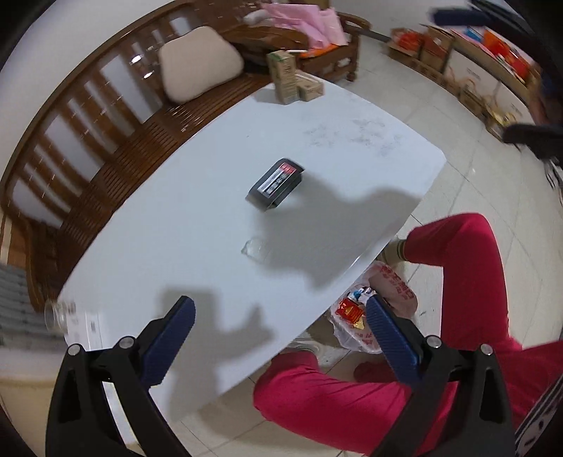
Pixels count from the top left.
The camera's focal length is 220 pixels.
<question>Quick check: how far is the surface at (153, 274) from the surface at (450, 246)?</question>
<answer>0.698 m</answer>
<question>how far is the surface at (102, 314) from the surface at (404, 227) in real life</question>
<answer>1.076 m</answer>
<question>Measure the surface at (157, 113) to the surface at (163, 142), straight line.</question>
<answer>0.291 m</answer>
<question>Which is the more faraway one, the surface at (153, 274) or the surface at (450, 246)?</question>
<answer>the surface at (450, 246)</answer>
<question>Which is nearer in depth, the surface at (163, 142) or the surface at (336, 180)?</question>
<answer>the surface at (336, 180)</answer>
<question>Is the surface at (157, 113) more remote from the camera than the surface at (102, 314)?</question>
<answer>yes</answer>
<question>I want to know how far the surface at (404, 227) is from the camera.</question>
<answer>0.822 m</answer>
